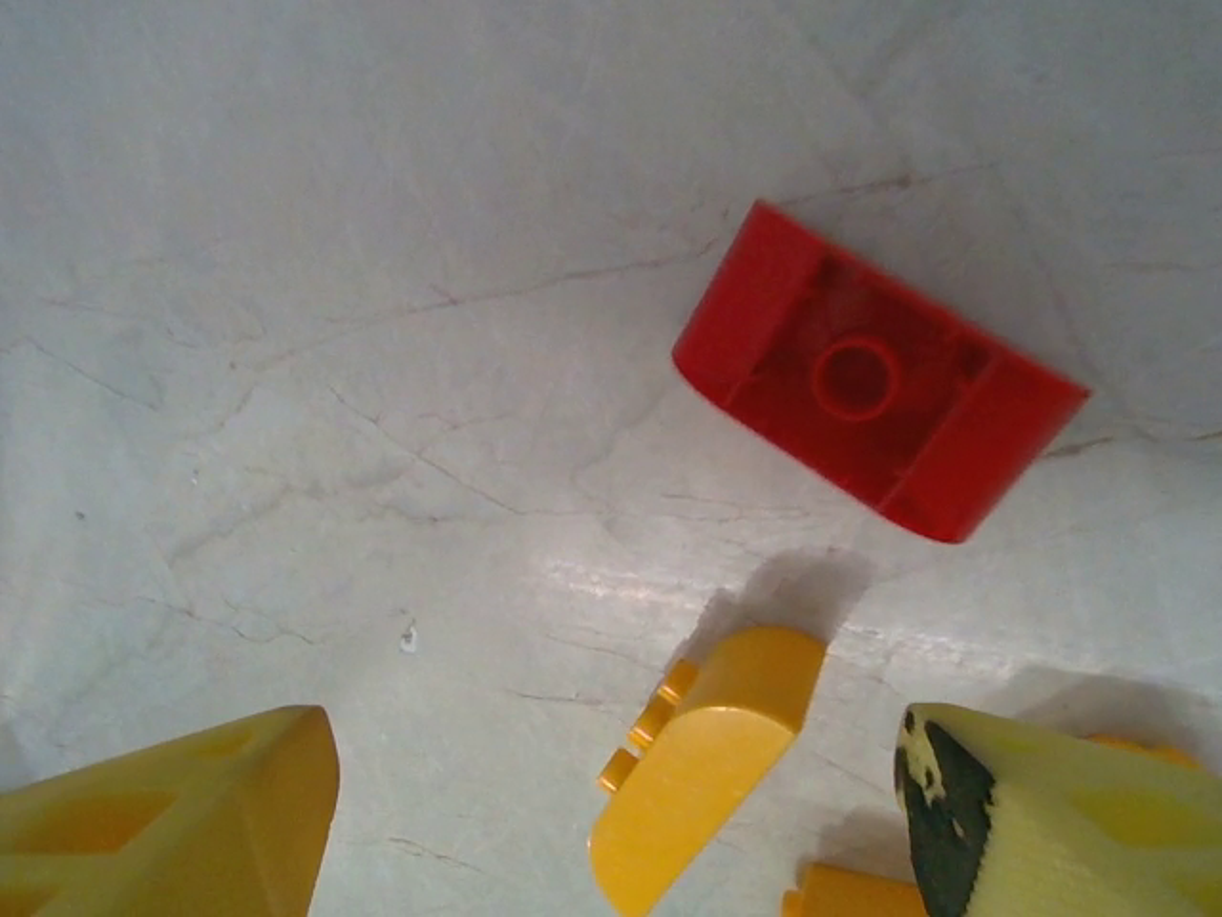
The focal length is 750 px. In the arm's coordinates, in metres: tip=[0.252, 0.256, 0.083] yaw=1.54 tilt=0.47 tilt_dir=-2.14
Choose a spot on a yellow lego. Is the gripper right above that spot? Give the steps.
Yellow lego: pixel (718, 721)
Spot straight below the gripper: (750, 558)
Error right in the image ~ 0.002 m
Error up in the image ~ -0.019 m
Image right, in the arm's axes = (cos(yaw), sin(yaw)) = (cos(1.54), sin(1.54)) = (0.031, 1.000)
Image up, in the arm's axes = (-sin(yaw), cos(yaw)) = (-1.000, 0.031)
Move = error right * image right + error up * image up = 0.002 * (0.031, 1.000) + (-0.019) * (-1.000, 0.031) = (0.019, 0.001) m
Goal = tip + move = (0.252, 0.256) + (0.019, 0.001) = (0.271, 0.257) m
Length of the move = sqrt(0.019**2 + 0.001**2) = 0.019 m
Lined up (within 0.02 m)? 0.019 < 0.02, so yes
